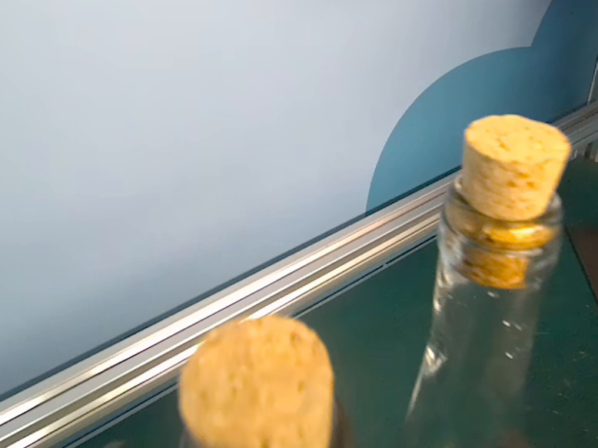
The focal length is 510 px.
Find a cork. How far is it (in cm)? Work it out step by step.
Pixel: (517, 153)
Opposite edges: (494, 217), (525, 117)
Size in pixels = sqrt((525 - 494)^2 + (217 - 117)^2) = 105 px
True size ≈ 2.5 cm
Distance from the camera = focal length * true size / size in pixels = 510 * 2.5 / 105 = 12.1 cm
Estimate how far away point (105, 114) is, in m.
0.350
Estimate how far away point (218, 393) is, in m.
0.073
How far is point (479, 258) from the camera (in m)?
0.126
